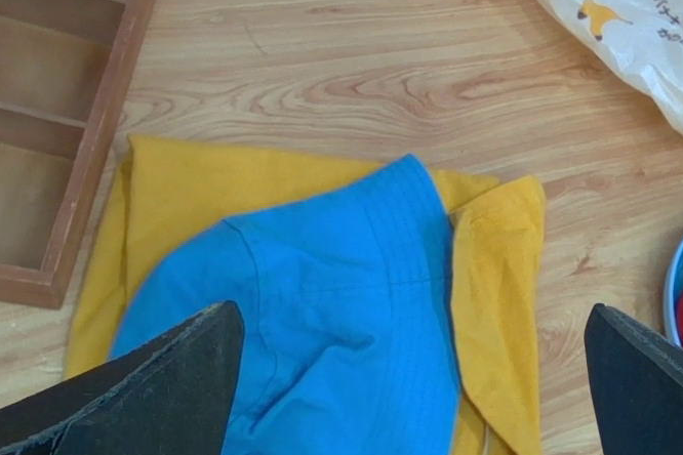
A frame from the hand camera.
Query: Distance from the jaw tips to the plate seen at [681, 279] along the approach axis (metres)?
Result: Estimated 0.223 m.
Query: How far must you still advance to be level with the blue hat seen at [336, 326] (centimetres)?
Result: 12.6 cm ahead.
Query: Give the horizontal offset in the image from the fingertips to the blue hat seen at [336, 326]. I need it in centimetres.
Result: Maybe 4.6 cm to the left.
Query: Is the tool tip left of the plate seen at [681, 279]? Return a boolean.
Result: true
